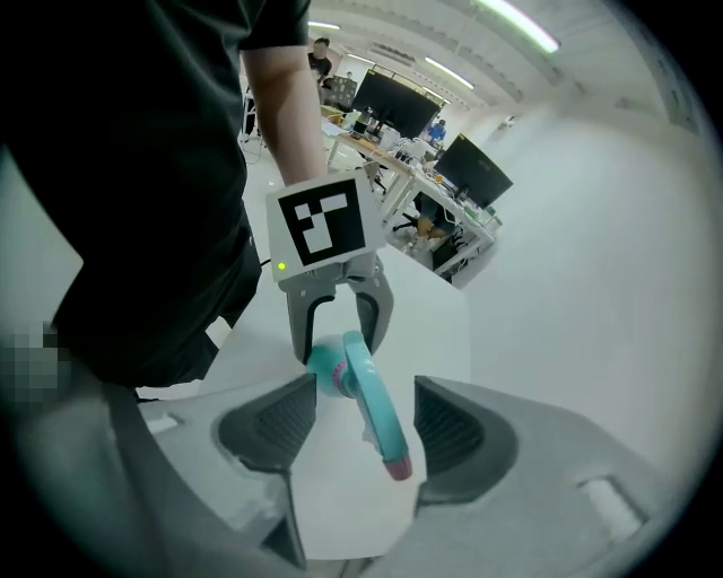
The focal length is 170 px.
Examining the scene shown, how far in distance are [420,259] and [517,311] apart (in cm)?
112.8

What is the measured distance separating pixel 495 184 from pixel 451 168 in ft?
1.270

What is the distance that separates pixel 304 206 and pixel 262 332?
10.29 inches

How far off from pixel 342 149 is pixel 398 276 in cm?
308.8

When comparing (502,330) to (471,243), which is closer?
(502,330)

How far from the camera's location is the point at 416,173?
1.098 m

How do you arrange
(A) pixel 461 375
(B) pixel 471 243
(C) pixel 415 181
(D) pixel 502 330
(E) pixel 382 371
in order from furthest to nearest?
(B) pixel 471 243 → (C) pixel 415 181 → (D) pixel 502 330 → (A) pixel 461 375 → (E) pixel 382 371

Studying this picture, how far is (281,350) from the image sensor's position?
0.277m

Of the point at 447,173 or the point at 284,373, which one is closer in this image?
the point at 284,373

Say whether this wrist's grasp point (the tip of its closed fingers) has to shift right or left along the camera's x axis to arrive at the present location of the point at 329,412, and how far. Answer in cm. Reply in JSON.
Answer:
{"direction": "left", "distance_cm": 5.4}

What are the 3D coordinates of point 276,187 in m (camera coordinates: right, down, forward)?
(-0.881, -1.033, 1.465)

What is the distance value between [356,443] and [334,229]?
0.351 metres

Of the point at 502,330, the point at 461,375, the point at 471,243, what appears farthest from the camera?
the point at 471,243

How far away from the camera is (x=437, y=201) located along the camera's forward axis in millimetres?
1172

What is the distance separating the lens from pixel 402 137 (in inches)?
41.97

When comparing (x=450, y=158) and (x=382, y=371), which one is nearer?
(x=382, y=371)

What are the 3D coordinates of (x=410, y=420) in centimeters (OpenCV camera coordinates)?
(10.2, 28.4, 31.2)

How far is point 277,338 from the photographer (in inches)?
11.14

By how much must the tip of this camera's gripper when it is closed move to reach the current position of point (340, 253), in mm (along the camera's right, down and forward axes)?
(-10, -81, 21)

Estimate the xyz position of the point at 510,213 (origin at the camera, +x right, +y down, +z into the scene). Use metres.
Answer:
(1.384, -0.722, 1.243)

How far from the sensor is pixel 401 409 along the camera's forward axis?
317 millimetres

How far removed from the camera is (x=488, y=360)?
3.111 feet

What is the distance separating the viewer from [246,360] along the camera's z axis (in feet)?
0.800

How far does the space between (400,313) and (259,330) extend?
0.318 meters

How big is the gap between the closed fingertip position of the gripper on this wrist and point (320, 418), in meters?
0.233

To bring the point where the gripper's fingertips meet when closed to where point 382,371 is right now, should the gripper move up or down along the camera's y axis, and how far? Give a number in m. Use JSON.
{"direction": "down", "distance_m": 0.120}

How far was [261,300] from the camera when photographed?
0.297 metres
